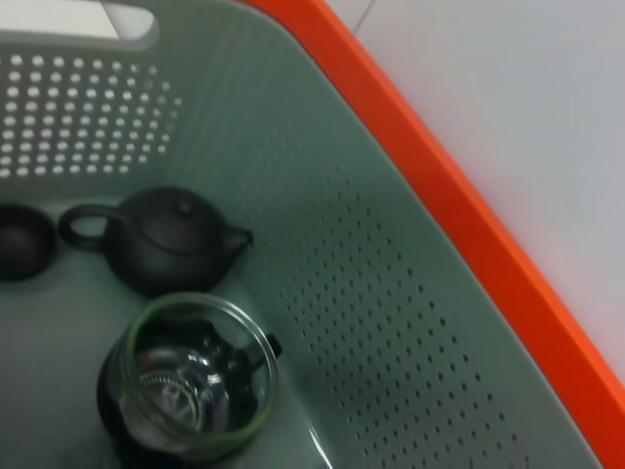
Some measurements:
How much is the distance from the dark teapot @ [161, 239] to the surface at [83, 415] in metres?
0.106 m.
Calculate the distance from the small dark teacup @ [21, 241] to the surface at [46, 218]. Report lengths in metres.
0.019 m.
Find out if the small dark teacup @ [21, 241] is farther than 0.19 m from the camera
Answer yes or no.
Yes.
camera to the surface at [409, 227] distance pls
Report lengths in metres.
0.297 m.
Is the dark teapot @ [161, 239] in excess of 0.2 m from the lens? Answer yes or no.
Yes.
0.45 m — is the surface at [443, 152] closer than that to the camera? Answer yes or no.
Yes.
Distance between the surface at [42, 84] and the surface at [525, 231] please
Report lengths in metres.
0.261 m.
